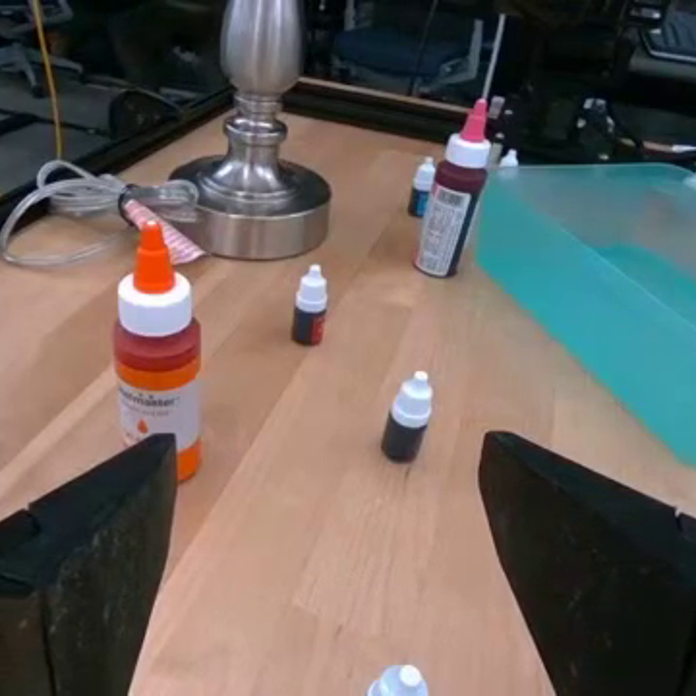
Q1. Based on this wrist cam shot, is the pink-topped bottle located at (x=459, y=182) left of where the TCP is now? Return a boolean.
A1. False

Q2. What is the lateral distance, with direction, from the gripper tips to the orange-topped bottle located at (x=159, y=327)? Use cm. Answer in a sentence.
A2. Seen from the wrist camera, the orange-topped bottle located at (x=159, y=327) is offset from the fingertips by 5.5 cm left.

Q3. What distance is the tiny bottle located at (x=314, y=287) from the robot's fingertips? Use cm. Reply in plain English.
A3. Straight-line range from the fingertips to the tiny bottle located at (x=314, y=287): 25.5 cm.

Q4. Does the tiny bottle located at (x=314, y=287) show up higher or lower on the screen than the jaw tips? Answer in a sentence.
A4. The tiny bottle located at (x=314, y=287) is higher in the 2D image.

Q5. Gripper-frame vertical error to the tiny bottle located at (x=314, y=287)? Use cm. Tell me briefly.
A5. Go 3.0 cm down.

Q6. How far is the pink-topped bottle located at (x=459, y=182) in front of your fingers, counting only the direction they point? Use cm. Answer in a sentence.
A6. Along where the gripper points, the separation between its tips and the pink-topped bottle located at (x=459, y=182) is 33.0 cm.

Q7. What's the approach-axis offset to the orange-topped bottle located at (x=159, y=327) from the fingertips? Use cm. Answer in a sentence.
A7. The forward distance from the fingertips along the gripper's pointing direction to the orange-topped bottle located at (x=159, y=327) is 12.6 cm.

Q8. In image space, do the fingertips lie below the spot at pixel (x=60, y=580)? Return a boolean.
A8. False.

